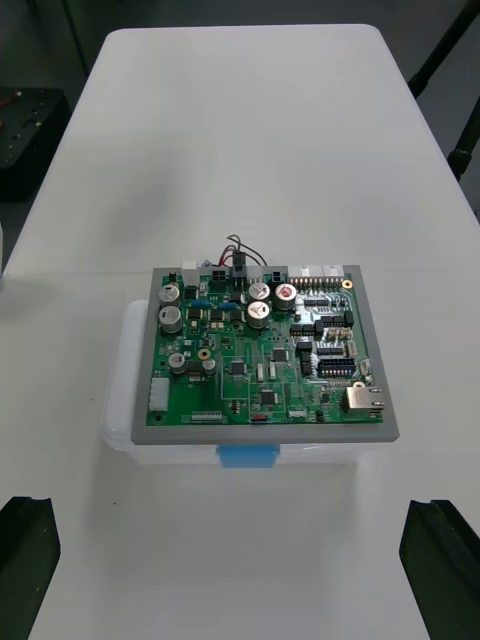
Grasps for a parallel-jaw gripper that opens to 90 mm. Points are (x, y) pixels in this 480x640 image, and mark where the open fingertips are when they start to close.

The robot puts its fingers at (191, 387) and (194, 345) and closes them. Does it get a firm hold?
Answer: Yes

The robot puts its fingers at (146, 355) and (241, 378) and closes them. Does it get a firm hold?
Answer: Yes

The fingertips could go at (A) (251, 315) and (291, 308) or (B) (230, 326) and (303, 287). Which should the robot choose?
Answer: B

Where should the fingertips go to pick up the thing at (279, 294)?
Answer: [[234, 305], [306, 313]]

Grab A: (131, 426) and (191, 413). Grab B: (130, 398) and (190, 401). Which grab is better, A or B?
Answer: B

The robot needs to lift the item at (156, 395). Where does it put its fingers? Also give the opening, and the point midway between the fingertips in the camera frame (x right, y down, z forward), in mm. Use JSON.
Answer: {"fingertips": [[137, 397], [183, 397]], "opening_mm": 35, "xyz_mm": [-55, 56, 291]}

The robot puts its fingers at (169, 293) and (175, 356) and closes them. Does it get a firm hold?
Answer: No

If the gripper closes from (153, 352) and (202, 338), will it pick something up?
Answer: No

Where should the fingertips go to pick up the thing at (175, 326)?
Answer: [[148, 330], [195, 317]]

